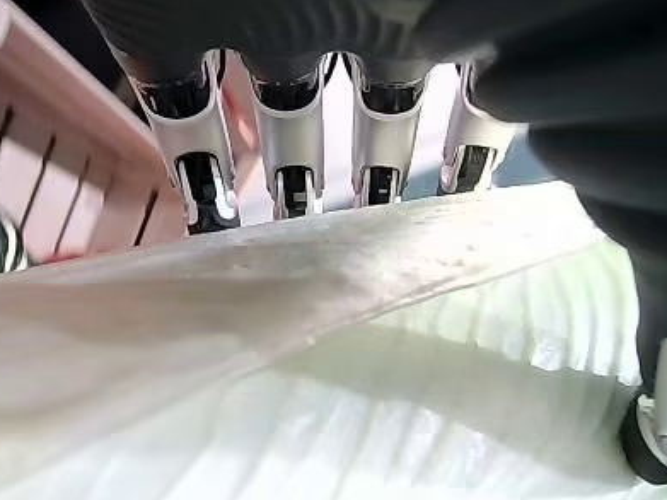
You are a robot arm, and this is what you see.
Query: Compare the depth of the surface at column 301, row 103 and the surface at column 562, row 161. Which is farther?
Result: surface at column 301, row 103
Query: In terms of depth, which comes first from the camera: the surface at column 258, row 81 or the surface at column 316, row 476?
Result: surface at column 316, row 476
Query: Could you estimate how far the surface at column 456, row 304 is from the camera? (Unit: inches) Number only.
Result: 3.9
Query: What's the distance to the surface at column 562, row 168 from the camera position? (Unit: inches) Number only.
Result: 2.7
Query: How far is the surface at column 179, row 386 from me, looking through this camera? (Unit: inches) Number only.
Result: 3.0
